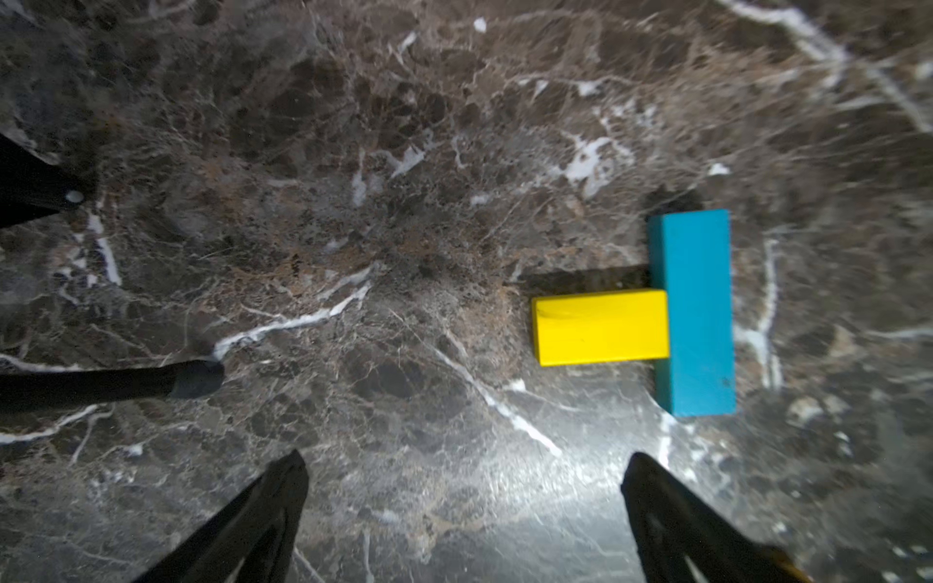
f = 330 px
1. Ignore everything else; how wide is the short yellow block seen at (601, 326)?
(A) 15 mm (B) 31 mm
B
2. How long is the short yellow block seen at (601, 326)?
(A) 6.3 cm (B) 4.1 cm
A
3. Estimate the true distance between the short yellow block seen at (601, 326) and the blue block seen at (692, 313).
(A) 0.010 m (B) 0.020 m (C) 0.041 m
C
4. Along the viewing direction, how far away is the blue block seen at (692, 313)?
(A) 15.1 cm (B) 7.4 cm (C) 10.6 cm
A
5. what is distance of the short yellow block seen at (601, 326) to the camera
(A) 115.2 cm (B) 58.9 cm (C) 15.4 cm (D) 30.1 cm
C
